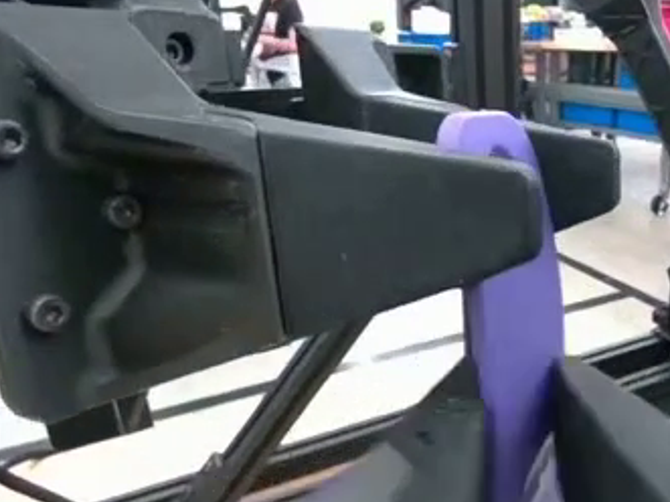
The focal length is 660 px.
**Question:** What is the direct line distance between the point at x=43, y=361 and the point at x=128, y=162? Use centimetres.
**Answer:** 3.3 cm

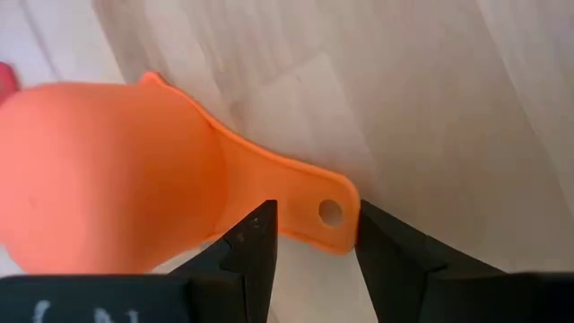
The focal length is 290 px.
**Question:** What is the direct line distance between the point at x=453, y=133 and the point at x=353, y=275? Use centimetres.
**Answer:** 7.2 cm

